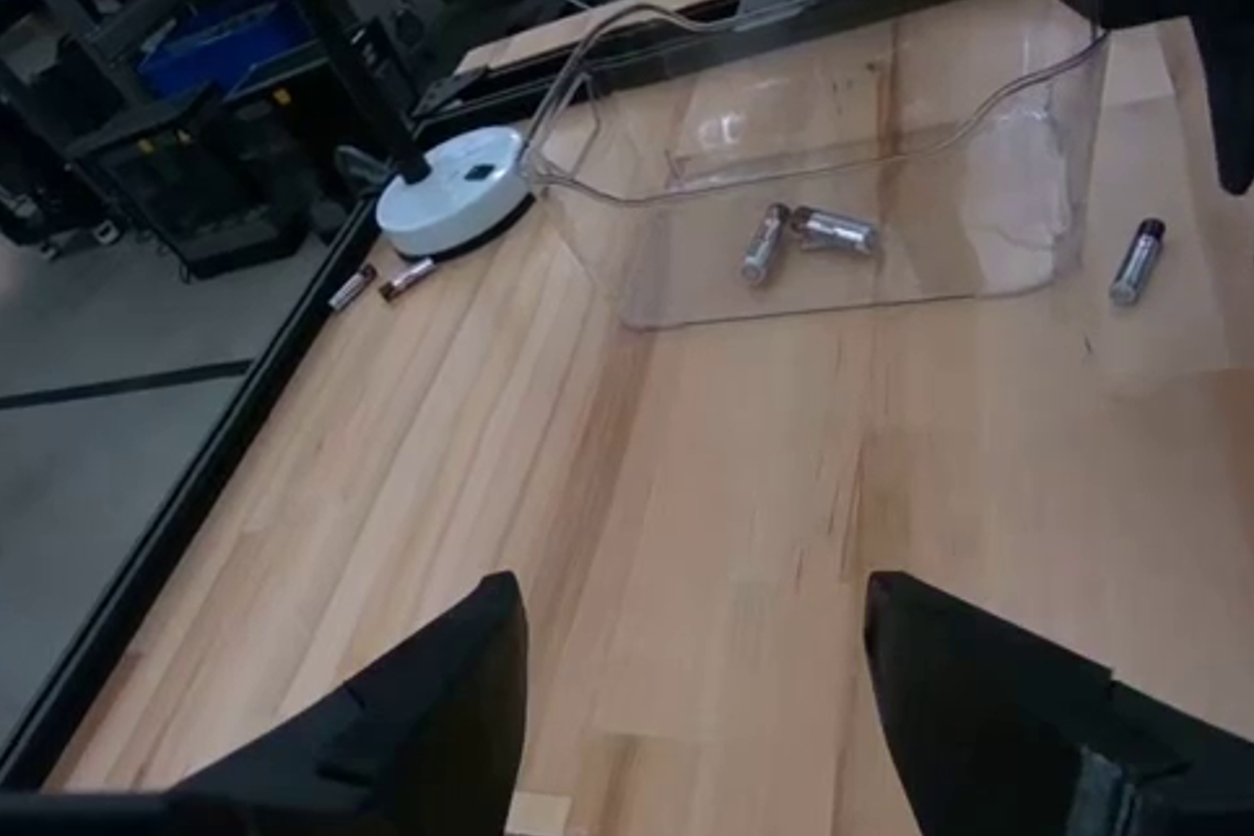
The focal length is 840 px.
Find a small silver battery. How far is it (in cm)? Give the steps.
Pixel: (829, 232)
Edge pixels: (792, 228), (875, 233)
Apparent size = √((875 − 792)² + (233 − 228)²) = 83 px
True size ≈ 3.6 cm
Depth = focal length × true size ÷ apparent size = 840 × 3.6 ÷ 83 = 36.4 cm
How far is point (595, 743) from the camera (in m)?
0.316
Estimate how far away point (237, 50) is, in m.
2.864
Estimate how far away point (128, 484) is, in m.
2.334
